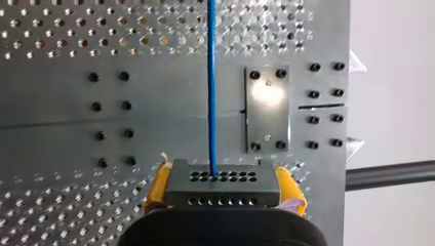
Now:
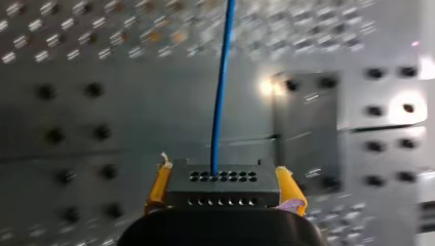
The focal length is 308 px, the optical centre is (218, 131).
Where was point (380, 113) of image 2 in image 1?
[317, 95]
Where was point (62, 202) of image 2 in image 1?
[99, 152]
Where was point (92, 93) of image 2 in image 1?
[121, 80]
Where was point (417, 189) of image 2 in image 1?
[343, 152]
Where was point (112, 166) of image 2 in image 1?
[132, 129]
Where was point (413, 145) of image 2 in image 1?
[340, 119]
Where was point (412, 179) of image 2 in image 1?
[340, 144]
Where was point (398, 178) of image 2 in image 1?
[329, 143]
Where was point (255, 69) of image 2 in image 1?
[231, 63]
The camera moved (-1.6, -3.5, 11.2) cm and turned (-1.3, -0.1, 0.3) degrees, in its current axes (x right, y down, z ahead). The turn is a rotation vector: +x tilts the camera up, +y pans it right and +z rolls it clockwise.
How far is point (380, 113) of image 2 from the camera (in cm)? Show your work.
In image 1: (317, 95)
Lens distortion: small
Corrected for the turn = (317, 95) rotated by (1.3, 0.1, -0.3) degrees = (318, 87)
Parallax in x = 318 - 380 = -62 px
Pixels from centre = 318 - 218 = 100 px
Depth = (focal length * move right - pixels from centre * move ahead) / parallax = (308 * (-1.6) - 100 * 11.2) / (-62) = (-492.8 - 1120) / (-62) = -1612.8 / (-62) = 26.0 cm
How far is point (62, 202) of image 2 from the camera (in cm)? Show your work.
In image 1: (99, 152)
Lens distortion: small
Corrected for the turn = (99, 152) rotated by (1.3, 0.1, -0.3) degrees = (100, 146)
Parallax in y = 146 - 202 = -56 px
Pixels from centre = 146 - 131 = 15 px
Depth = (focal length * move down - pixels from centre * move ahead) / parallax = (308 * (-3.5) - 15 * 11.2) / (-56) = (-1078 - 168) / (-56) = -1246 / (-56) = 22.2 cm
